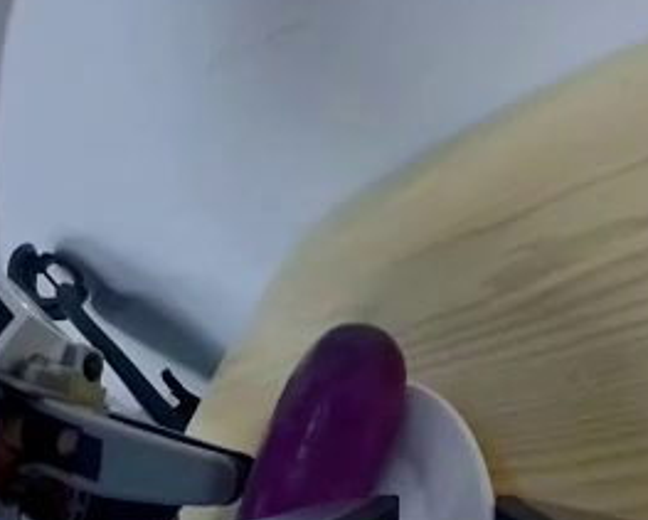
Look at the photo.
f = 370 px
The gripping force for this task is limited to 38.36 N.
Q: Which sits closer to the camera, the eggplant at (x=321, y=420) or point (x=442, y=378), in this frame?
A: eggplant at (x=321, y=420)
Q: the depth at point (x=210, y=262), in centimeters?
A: 69.9
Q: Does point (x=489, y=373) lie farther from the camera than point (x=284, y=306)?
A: no
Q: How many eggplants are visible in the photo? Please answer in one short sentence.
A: There is one eggplant visible.
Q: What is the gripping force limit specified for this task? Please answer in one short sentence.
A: The gripping force limit is 38.36 N.
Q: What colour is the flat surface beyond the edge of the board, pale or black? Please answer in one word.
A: Pale
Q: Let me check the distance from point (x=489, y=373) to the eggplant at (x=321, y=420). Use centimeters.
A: 7.4
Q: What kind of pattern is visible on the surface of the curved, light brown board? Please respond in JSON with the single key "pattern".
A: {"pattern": "wood grain"}
